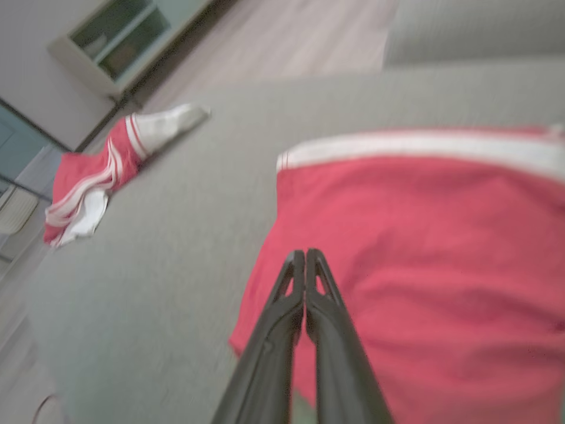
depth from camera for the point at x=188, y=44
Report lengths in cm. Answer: 222.5 centimetres
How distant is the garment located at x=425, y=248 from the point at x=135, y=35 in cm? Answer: 244.8 centimetres
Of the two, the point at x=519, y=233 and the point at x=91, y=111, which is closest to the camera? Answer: The point at x=519, y=233
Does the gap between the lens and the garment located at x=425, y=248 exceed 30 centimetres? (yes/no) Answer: No
